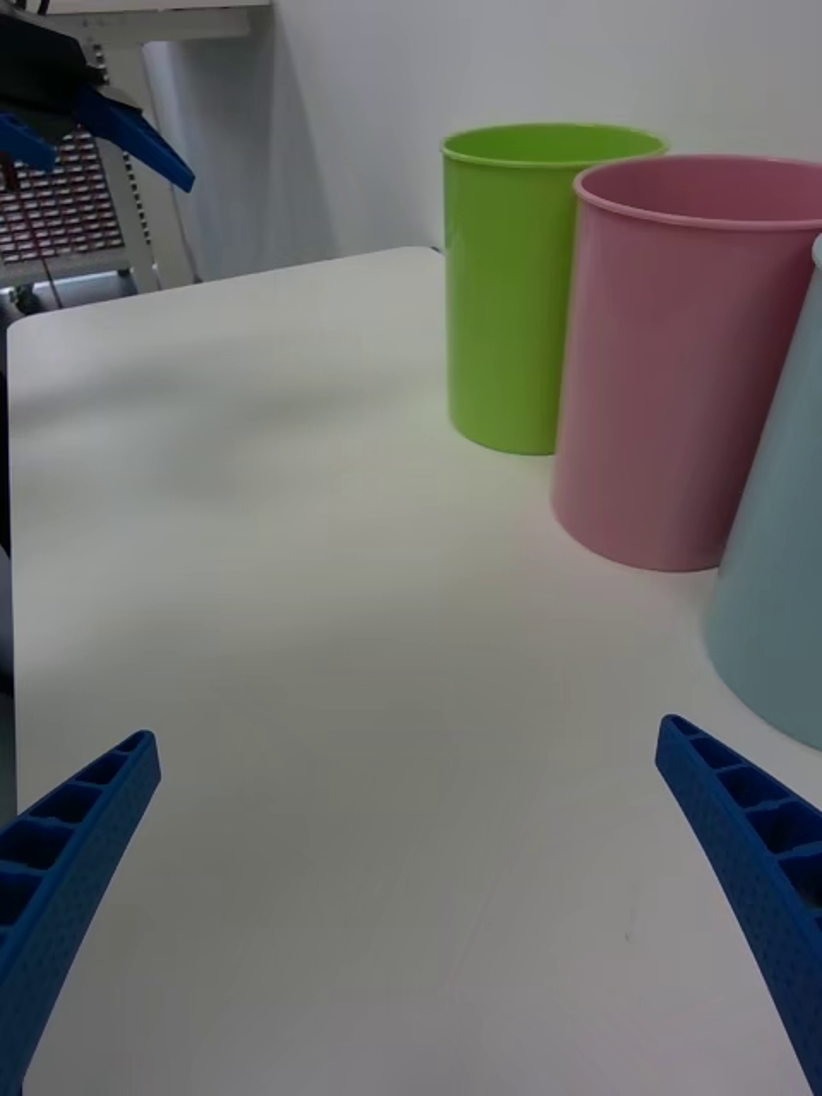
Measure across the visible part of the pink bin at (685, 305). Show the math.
Real size ≈ 27.1 cm
Opposite edges: (673, 568), (702, 156)
Size in pixels = √((702 − 673)² + (568 − 156)²) = 413 px
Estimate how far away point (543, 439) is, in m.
0.576
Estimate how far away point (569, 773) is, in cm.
35.1
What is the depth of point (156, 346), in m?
0.804
